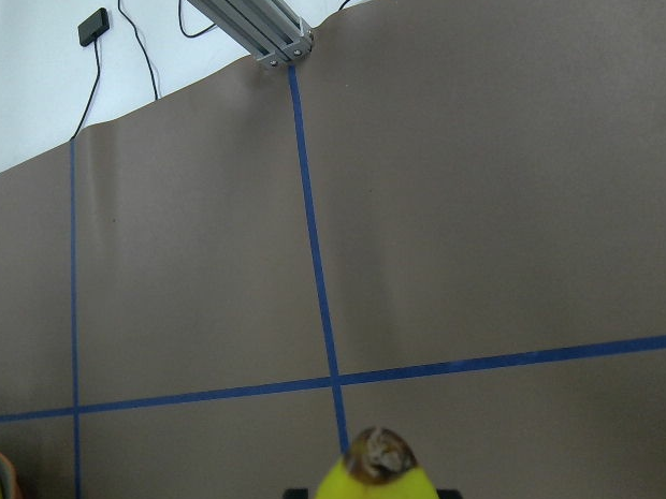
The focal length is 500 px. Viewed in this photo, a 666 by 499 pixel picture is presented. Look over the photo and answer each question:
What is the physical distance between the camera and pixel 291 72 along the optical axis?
0.58m

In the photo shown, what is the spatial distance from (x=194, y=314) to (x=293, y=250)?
6.08 inches

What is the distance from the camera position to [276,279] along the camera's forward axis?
552 mm

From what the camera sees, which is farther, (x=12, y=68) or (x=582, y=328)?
(x=12, y=68)

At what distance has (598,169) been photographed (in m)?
0.42

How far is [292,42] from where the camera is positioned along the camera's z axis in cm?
55.5

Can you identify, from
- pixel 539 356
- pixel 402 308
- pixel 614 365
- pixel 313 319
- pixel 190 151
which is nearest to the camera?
pixel 614 365

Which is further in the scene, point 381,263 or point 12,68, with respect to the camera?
point 12,68

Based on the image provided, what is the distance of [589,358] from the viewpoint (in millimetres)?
404

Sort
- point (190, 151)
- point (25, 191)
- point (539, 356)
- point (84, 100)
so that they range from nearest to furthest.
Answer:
point (539, 356) < point (190, 151) < point (25, 191) < point (84, 100)

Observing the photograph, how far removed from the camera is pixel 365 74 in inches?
21.11

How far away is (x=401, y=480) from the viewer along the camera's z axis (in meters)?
0.12

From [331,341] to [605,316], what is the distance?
25.0cm

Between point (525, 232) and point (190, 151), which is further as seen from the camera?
point (190, 151)

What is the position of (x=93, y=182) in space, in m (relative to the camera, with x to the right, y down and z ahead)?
(-0.349, -0.097, 0.719)

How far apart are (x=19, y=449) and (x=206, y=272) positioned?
0.42m

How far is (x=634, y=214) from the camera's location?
0.40 metres

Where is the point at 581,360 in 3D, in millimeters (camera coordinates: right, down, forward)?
(203, 90, 406)

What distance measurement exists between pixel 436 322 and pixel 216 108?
386 mm

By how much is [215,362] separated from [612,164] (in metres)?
0.45

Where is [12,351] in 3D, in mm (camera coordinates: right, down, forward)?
(-491, 156, 754)

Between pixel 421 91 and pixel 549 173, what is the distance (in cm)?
15.2

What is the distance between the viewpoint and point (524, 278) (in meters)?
0.43
